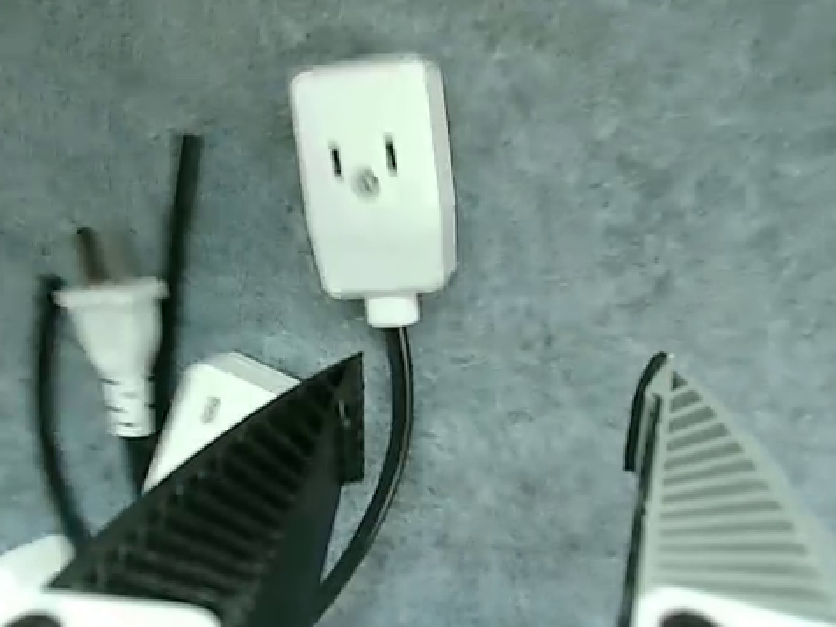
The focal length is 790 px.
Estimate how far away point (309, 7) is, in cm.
17.1
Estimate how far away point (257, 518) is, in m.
0.095
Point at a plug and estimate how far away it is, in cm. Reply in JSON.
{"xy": [367, 116], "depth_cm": 15.1}
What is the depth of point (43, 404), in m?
0.194
